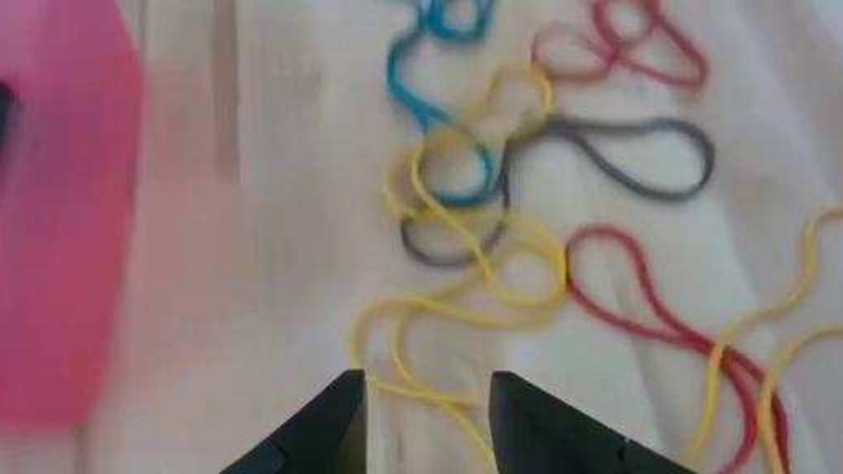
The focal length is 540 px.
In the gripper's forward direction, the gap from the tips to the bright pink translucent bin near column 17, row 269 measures 9.7 centimeters.
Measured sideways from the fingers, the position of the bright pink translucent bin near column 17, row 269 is 15.0 centimeters left.
